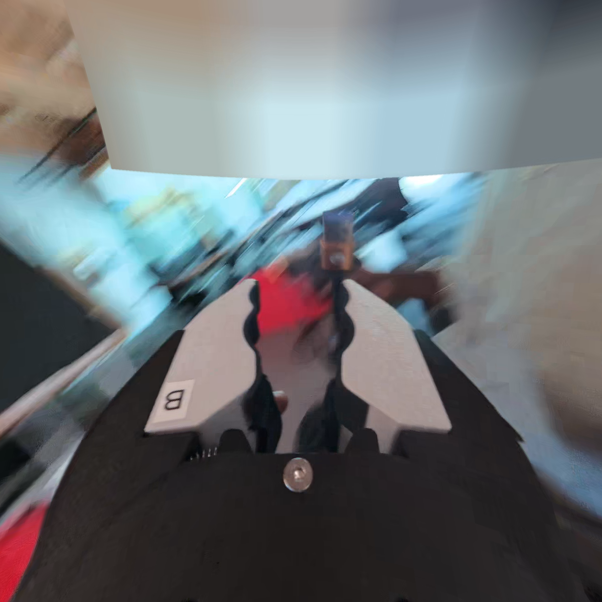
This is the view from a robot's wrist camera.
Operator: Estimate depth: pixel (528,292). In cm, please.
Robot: approx. 20 cm
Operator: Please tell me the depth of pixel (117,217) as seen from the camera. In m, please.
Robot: approx. 4.95 m
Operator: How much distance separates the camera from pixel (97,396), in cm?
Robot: approx. 282 cm
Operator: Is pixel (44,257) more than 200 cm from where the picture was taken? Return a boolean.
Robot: true
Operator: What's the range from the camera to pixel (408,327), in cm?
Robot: approx. 9 cm
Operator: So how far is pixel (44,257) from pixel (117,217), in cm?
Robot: approx. 140 cm
